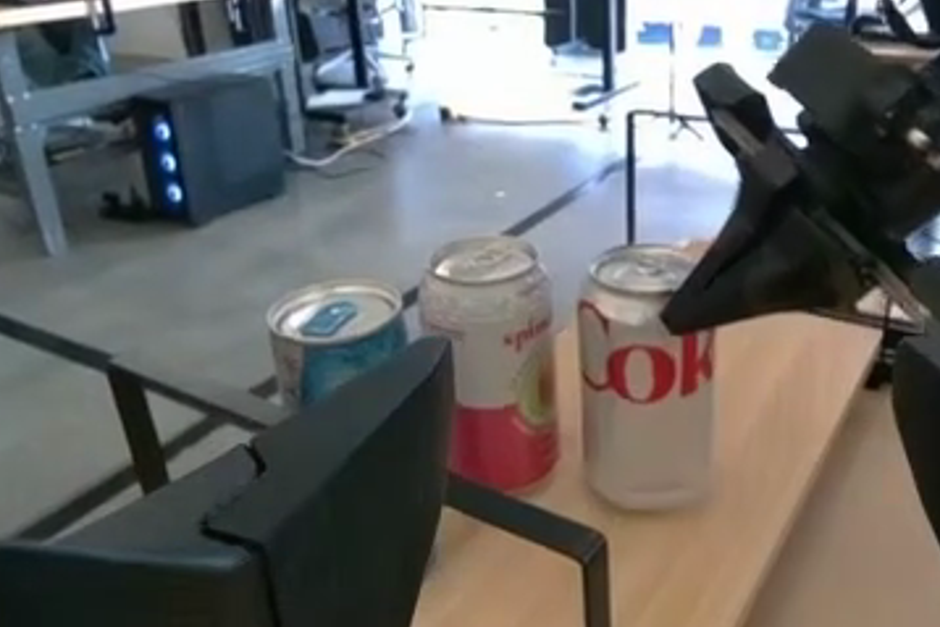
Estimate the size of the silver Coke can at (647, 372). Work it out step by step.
Physical size ≈ 12.9 cm
Edge pixels: (640, 245), (655, 509)
Size in pixels = √((655 - 640)² + (509 - 245)²) = 264 px
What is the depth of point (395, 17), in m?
5.013
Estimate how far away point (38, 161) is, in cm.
306.7
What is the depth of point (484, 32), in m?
5.040
